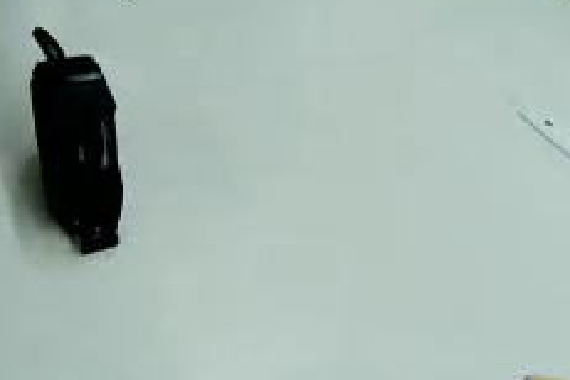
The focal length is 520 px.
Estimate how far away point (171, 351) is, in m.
0.251
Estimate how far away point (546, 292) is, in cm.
30.4
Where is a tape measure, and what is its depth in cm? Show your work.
Location: (75, 154)
Endpoints: (67, 54), (91, 252)
Apparent size = sqrt((91 - 67)^2 + (252 - 54)^2) = 199 px
Actual size ≈ 11.6 cm
Distance from the camera = focal length * actual size / apparent size = 520 * 11.6 / 199 = 30.3 cm
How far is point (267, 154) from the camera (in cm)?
38.6
